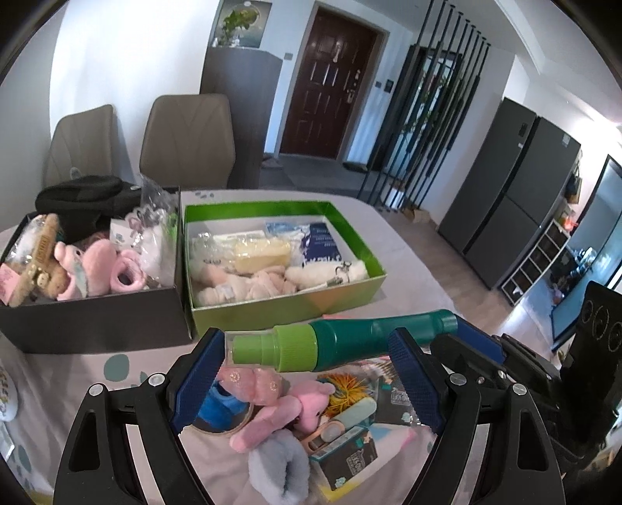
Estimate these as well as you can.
The spot at (432, 183): more than 10 ft from the lens or not? Reply YES or NO.
NO
Estimate how far from the lens the spot at (481, 271) is. Give it in feet.
6
What's the range from the camera to the spot at (459, 233), in feet?
7
how far is the spot at (447, 270) from the spot at (319, 402) in real life
Give it in feet.
7
Find the distance between the spot at (447, 270) and the camera. Give it in feet.
6
Report the depth value at the spot at (281, 100). Give it in feet.
7
